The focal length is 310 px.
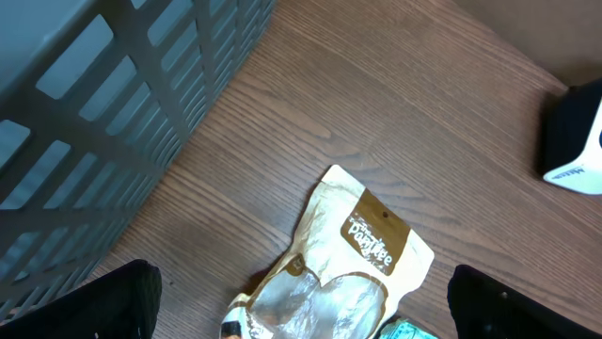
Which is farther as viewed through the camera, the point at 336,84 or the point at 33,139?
the point at 336,84

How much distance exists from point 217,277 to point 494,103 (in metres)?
0.395

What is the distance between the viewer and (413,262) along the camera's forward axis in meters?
0.321

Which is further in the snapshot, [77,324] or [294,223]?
[294,223]

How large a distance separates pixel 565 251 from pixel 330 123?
338mm

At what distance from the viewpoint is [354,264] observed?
29.4 cm

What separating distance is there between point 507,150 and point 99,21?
1.437 ft

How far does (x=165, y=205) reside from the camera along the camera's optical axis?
301 millimetres

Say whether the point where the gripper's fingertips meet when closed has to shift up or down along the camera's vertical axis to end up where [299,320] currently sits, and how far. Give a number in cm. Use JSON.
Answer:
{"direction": "down", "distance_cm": 10.1}

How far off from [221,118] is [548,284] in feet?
1.423

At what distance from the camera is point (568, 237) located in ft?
1.257

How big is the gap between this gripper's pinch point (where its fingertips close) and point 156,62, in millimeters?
104

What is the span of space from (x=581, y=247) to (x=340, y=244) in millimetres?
332

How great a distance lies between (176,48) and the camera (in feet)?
0.446

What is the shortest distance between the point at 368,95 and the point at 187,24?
0.262 metres

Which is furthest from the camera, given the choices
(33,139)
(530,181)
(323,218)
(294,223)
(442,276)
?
(530,181)

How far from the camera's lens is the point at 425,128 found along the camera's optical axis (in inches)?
14.50

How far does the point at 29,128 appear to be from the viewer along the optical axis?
84 millimetres

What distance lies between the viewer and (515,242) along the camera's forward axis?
14.48 inches

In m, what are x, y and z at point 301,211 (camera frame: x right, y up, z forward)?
(-0.001, -0.044, 0.325)

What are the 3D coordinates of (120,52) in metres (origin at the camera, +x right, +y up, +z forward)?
(-0.061, 0.039, 0.101)

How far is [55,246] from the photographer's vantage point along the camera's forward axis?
0.146m

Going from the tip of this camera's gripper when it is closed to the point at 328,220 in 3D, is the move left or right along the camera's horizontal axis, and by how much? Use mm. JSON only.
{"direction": "right", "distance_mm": 27}

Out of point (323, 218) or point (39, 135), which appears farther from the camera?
point (323, 218)

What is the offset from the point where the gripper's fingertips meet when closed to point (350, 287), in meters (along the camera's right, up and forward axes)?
(0.047, -0.078, 0.195)

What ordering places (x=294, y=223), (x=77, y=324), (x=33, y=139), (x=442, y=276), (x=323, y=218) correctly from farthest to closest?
(x=442, y=276)
(x=294, y=223)
(x=323, y=218)
(x=33, y=139)
(x=77, y=324)

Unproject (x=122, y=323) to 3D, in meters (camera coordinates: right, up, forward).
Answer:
(-0.049, -0.041, 0.082)
